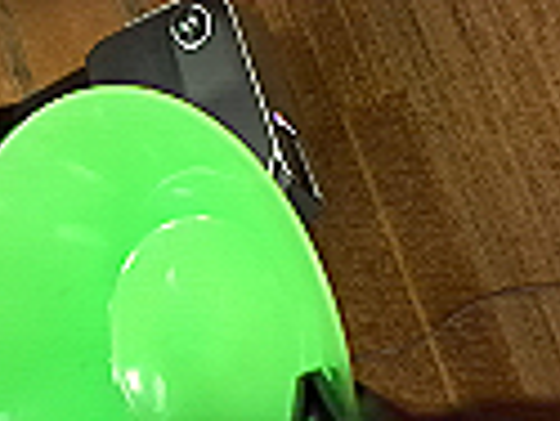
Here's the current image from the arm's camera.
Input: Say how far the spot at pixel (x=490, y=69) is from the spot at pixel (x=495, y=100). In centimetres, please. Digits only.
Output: 5.2
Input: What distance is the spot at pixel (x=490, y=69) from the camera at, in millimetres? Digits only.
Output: 679
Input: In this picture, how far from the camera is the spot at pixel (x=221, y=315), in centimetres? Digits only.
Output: 16.6
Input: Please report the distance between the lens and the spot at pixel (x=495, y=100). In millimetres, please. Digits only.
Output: 680
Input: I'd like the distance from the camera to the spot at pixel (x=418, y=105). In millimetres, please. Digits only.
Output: 703
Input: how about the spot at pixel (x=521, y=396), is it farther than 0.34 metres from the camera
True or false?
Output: true
